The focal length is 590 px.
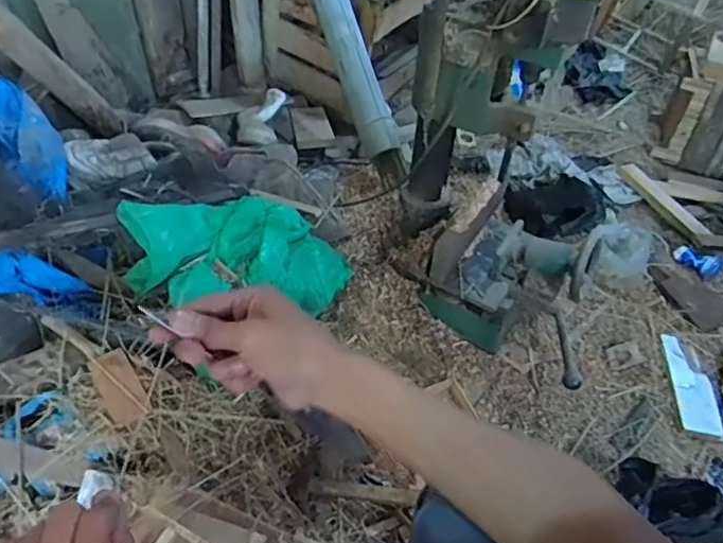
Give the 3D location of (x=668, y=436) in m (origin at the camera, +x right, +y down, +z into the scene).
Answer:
(0.544, 0.292, 1.026)

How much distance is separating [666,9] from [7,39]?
2165mm

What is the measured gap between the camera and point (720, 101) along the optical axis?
151.6cm

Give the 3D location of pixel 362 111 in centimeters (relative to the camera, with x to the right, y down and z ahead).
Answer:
(0.2, -35.9, 134.1)

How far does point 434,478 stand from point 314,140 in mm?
1254

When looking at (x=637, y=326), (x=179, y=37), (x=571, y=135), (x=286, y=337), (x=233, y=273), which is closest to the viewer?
(x=286, y=337)

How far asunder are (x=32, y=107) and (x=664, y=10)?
2174 millimetres

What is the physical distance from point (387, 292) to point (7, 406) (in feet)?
2.09

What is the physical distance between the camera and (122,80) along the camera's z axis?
4.904 feet

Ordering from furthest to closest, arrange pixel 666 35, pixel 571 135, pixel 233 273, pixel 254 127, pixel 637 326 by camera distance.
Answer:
pixel 666 35 > pixel 571 135 > pixel 254 127 > pixel 637 326 > pixel 233 273

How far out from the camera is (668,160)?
1686mm

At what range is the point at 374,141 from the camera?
1.35 metres

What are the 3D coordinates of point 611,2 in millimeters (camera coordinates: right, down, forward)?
(895, -963, 2110)

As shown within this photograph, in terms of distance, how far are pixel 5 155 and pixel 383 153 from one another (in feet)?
2.44

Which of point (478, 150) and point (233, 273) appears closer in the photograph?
point (233, 273)

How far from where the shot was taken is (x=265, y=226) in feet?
3.45

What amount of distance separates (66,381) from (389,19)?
1188 mm

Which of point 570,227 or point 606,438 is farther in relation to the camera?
point 570,227

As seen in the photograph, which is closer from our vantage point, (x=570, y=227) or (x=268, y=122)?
(x=570, y=227)

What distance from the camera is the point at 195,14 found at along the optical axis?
1580mm

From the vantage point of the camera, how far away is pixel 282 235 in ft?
3.48

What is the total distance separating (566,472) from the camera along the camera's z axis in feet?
1.27

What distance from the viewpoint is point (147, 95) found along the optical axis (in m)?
1.59
